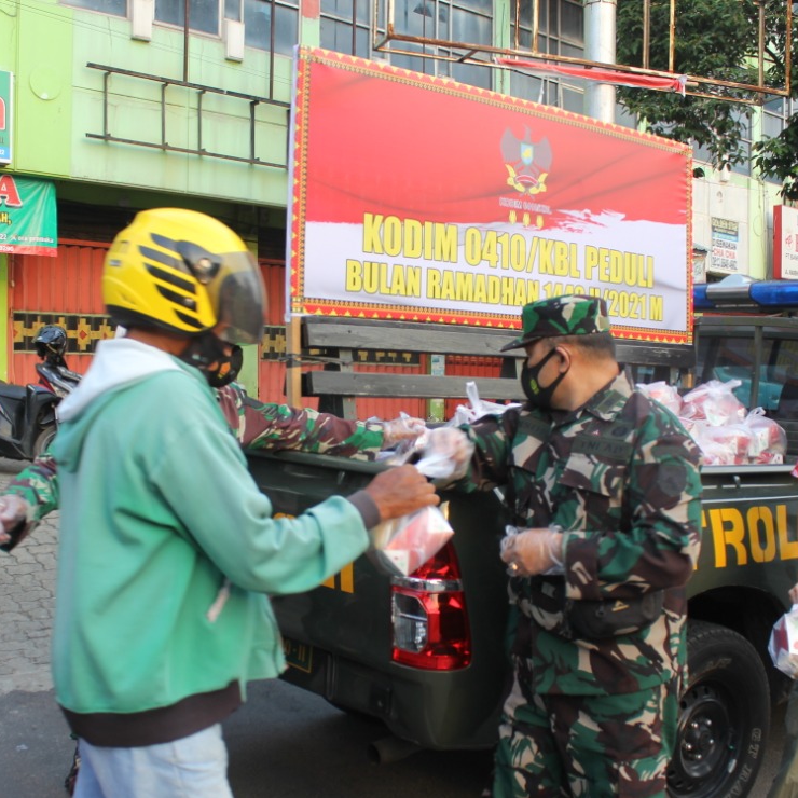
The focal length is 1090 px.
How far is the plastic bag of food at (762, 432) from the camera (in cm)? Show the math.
Edge pixels: (760, 407), (760, 464)
Physical size ≈ 23.5 cm
Apparent size = 464 − 407 = 57 px
Depth = focal length × physical size ÷ apparent size = 1090 × 23.5 ÷ 57 = 449.4 cm
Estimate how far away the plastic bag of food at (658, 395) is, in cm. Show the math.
Edge pixels: (637, 384), (680, 412)
Physical size ≈ 20.8 cm
Apparent size = √((680 − 637)² + (412 − 384)²) = 51 px
Depth = focal length × physical size ÷ apparent size = 1090 × 20.8 ÷ 51 = 444.5 cm
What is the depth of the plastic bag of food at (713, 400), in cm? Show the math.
Edge pixels: (680, 411), (746, 411)
Physical size ≈ 27.8 cm
Apparent size = 746 − 680 = 66 px
Depth = focal length × physical size ÷ apparent size = 1090 × 27.8 ÷ 66 = 459.1 cm
